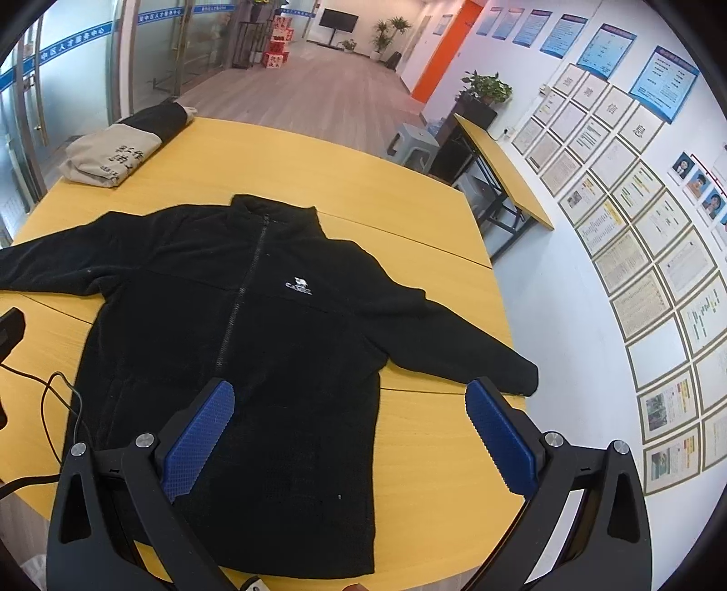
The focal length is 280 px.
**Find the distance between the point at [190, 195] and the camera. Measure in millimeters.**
519 mm

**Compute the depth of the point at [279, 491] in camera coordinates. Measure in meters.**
0.320 m

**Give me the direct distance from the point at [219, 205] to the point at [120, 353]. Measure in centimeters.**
36.2 cm

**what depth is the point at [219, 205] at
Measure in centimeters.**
52.2 cm

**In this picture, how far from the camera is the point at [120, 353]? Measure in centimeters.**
30.7 cm

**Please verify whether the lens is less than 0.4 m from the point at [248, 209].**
No

